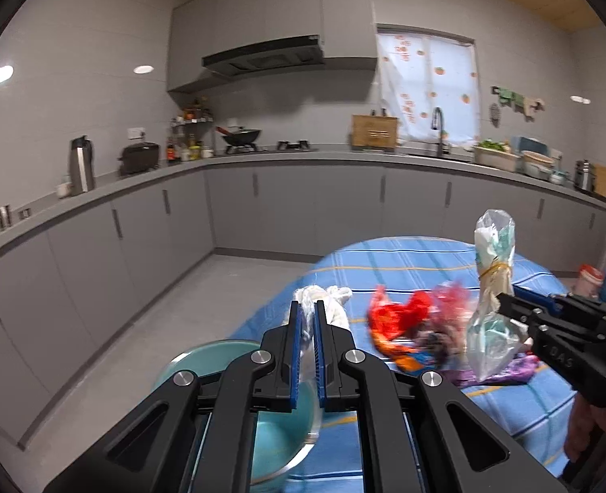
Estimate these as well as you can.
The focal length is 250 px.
<question>how far is the surface at <219, 309> from the teal trash bin near <277, 418> in real life</question>
<answer>1.05 metres</answer>
<question>In this picture, how far from the camera is the teal trash bin near <277, 418>?</question>
<answer>0.39 metres</answer>
<question>What depth does the camera see the surface at <446, 247> at?</question>
<answer>0.58 metres</answer>
